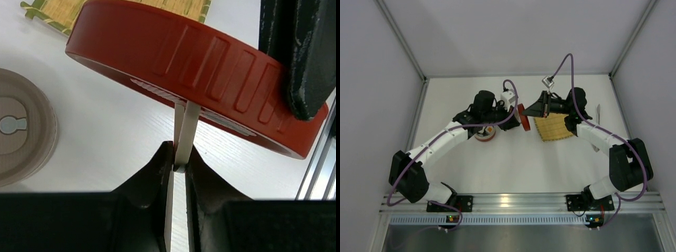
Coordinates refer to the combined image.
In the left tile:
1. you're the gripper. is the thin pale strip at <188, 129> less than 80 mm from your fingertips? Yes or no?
yes
